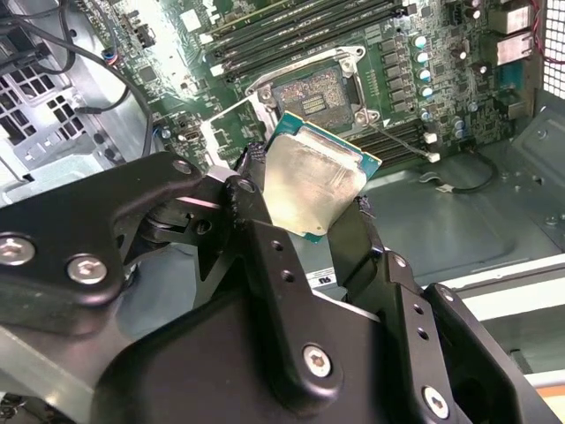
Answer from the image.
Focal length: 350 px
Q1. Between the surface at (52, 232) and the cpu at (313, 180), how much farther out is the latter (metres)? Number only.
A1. 0.08

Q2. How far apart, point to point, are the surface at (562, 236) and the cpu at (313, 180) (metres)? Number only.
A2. 0.18

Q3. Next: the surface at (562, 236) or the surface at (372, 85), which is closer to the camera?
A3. surface at (562, 236)

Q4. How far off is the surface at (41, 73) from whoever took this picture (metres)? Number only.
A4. 0.29

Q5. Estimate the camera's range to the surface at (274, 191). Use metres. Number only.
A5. 0.15

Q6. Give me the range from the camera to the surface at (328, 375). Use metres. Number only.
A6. 0.06

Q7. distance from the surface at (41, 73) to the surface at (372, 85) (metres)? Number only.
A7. 0.28

